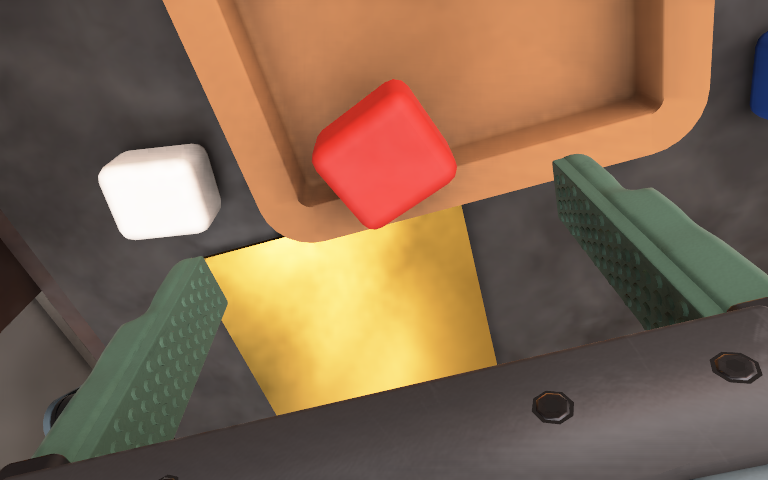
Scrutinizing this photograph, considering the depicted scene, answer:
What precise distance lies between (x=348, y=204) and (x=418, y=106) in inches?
2.13

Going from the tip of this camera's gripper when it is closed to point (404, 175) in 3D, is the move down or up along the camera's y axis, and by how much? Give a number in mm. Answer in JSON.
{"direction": "up", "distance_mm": 28}

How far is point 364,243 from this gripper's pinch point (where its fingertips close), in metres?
0.160

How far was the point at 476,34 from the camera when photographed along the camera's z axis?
0.832ft

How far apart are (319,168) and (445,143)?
0.060 meters

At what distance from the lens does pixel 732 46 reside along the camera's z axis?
0.264 metres

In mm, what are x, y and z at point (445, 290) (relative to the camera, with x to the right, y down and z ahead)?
(42, 35, 332)

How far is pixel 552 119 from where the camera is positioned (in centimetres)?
27.4

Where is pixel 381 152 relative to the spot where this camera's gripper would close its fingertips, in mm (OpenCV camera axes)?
(0, -37, 57)

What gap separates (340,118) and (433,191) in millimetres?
56

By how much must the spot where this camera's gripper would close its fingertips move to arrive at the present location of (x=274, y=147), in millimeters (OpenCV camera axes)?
(-55, -46, 96)

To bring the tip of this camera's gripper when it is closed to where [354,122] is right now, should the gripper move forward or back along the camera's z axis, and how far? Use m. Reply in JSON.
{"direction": "forward", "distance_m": 0.055}

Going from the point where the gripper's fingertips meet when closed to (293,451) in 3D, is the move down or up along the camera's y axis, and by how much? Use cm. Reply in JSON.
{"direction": "down", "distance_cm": 2.8}

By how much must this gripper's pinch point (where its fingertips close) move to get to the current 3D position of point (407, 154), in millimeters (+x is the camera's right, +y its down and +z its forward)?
(12, -36, 58)

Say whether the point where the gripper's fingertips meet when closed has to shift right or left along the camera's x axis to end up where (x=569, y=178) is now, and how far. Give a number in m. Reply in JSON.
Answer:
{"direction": "right", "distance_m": 0.052}

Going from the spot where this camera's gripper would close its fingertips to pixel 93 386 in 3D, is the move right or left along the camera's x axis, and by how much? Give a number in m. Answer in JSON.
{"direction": "left", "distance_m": 0.063}

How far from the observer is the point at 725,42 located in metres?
0.263

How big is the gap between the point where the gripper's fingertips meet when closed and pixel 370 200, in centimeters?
7.0

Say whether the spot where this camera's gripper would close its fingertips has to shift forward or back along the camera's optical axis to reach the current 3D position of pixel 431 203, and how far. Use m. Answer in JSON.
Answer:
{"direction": "forward", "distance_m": 0.114}

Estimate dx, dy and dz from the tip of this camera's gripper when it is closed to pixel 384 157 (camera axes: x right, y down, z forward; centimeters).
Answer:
(0.2, -3.5, 5.8)
